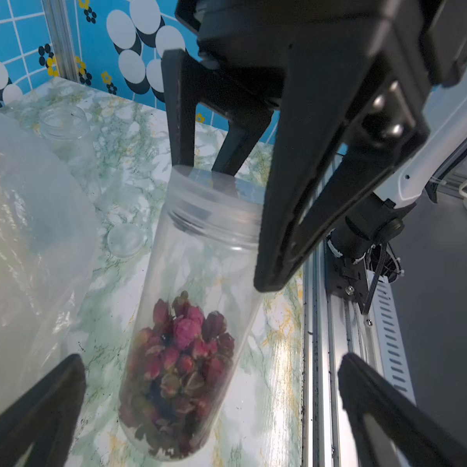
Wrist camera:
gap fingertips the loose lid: 36 centimeters
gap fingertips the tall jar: 3 centimeters
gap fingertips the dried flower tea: 3 centimeters
